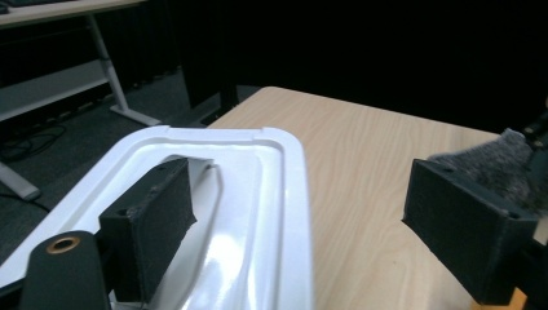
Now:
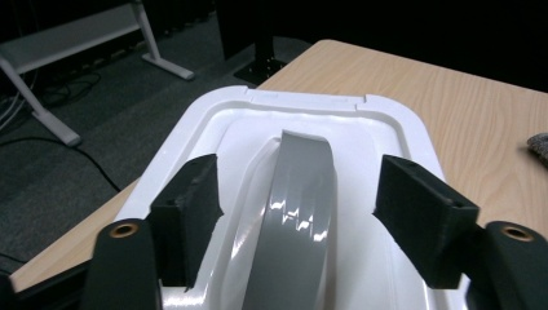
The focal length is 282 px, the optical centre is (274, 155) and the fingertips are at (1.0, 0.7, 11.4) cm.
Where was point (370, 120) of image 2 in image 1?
[264, 147]
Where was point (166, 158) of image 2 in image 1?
[81, 190]
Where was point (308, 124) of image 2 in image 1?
[214, 153]
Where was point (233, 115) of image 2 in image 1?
[154, 149]
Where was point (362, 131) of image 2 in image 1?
[256, 155]
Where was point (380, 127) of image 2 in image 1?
[271, 152]
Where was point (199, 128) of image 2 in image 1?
[122, 160]
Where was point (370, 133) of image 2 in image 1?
[261, 157]
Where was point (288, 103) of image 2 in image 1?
[200, 137]
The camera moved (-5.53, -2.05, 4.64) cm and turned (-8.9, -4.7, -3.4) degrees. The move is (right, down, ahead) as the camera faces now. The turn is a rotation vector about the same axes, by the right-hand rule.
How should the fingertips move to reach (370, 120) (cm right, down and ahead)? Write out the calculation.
In image 1: (264, 147)
Lens distortion: small
With the camera's turn undone = (264, 147) rotated by (8.9, 4.7, 3.4) degrees = (289, 103)
Shift in x = 289 - 370 = -81 px
Pixels from centre = 289 - 274 = 15 px
Depth = (focal length · move right - pixels from centre · move ahead) / shift = (282 · (-5.53) - 15 · 4.64) / (-81) = (-1559.46 - 69.6) / (-81) = -1629.06 / (-81) = 20.1 cm
Right of the camera = (x - centre x) · depth / focal length = (370 - 274) · 20.1 / 282 = 6.8 cm
Down from the camera = (y - centre y) · depth / focal length = (120 - 155) · 20.1 / 282 = -2.5 cm
From the fingertips = (right, down, depth) - fingertips = (6.8, -2.5, 20.1) - (1.0, 0.7, 11.4) = (5.8, -3.2, 8.7) cm
Would the fingertips close on that exact spot? no
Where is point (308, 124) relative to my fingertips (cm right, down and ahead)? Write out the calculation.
In image 1: (214, 153)
Lens distortion: small
With the camera's turn undone = (214, 153) rotated by (8.9, 4.7, 3.4) degrees = (239, 106)
Shift in x = 239 - 308 = -69 px
Pixels from centre = 239 - 274 = -35 px
Depth = (focal length · move right - pixels from centre · move ahead) / shift = (282 · (-5.53) - (-35) · 4.64) / (-69) = (-1559.46 - (-162.4)) / (-69) = -1397.06 / (-69) = 20.2 cm
Right of the camera = (x - centre x) · depth / focal length = (308 - 274) · 20.2 / 282 = 2.4 cm
Down from the camera = (y - centre y) · depth / focal length = (124 - 155) · 20.2 / 282 = -2.2 cm
From the fingertips = (right, down, depth) - fingertips = (2.4, -2.2, 20.2) - (1.0, 0.7, 11.4) = (1.4, -2.9, 8.8) cm
Would the fingertips close on that exact spot? no
